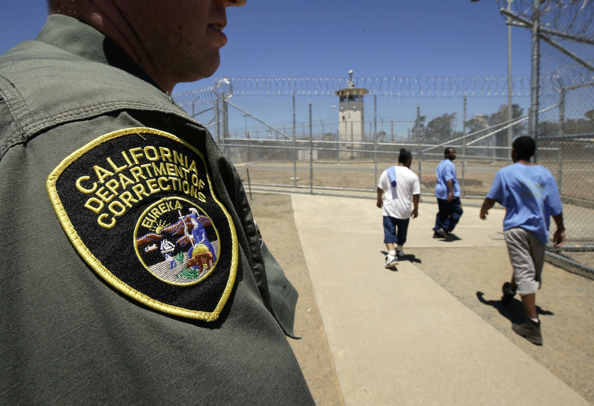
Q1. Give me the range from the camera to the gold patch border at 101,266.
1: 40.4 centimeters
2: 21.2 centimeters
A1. 2: 21.2 centimeters

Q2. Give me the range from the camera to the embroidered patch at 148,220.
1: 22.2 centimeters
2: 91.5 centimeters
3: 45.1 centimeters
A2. 1: 22.2 centimeters

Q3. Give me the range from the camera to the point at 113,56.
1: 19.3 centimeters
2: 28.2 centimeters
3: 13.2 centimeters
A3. 2: 28.2 centimeters

